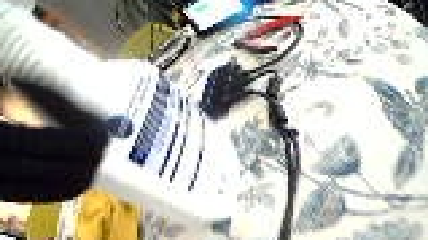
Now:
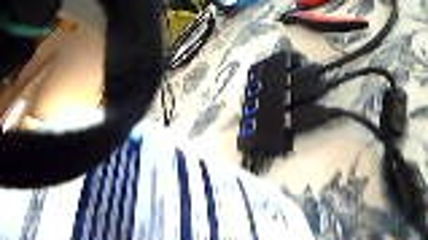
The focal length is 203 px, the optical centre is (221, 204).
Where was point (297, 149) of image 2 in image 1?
[229, 112]
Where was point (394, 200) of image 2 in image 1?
[272, 124]
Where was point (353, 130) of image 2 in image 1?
[257, 99]
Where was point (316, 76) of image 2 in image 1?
[243, 76]
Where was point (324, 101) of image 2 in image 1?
[245, 88]
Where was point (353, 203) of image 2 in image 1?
[255, 130]
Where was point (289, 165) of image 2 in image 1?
[225, 120]
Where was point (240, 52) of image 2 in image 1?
[206, 64]
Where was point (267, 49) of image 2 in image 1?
[222, 62]
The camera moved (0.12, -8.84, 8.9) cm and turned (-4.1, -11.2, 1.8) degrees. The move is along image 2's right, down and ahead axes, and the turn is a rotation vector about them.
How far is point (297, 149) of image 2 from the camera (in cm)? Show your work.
Same point in image 1: (229, 112)
Lens distortion: too large to triangulate
Estimated depth: about 12.2 cm
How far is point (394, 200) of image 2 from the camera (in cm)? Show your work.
Same point in image 1: (272, 124)
Lens distortion: too large to triangulate
Estimated depth: about 7.6 cm
